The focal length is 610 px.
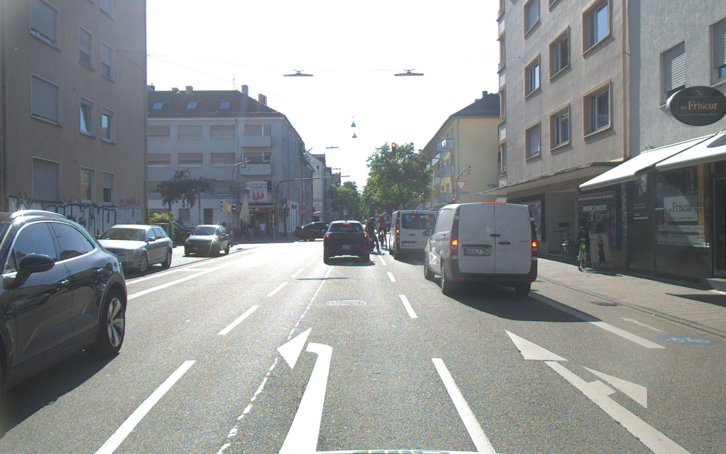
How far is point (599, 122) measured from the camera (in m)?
20.8

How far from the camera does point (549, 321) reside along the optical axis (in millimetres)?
9458

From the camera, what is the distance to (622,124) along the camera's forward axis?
18234 mm

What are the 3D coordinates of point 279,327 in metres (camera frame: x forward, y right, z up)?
(8.79, -1.29, -1.42)

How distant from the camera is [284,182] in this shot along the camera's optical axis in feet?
217

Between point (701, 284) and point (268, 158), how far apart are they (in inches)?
2387

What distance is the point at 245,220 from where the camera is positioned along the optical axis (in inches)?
2392

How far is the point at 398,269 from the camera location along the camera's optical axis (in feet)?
64.1

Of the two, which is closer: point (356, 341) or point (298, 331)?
point (356, 341)

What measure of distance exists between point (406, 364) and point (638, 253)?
1276 cm

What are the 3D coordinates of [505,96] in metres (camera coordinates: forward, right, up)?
(32.43, 7.25, 6.43)

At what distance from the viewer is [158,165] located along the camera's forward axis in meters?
65.3

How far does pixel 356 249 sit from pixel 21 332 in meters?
18.1

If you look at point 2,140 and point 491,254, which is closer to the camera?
point 491,254

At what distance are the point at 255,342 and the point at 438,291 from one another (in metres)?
6.18

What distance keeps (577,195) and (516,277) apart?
10705mm

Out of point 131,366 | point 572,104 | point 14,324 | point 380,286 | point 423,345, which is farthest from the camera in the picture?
point 572,104

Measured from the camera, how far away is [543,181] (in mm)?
24811

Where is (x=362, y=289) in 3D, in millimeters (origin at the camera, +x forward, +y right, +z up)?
(13610, -134, -1406)

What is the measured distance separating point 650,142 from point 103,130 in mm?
22135

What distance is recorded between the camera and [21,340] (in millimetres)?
4978

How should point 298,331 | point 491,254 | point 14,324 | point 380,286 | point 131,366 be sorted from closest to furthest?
point 14,324 < point 131,366 < point 298,331 < point 491,254 < point 380,286
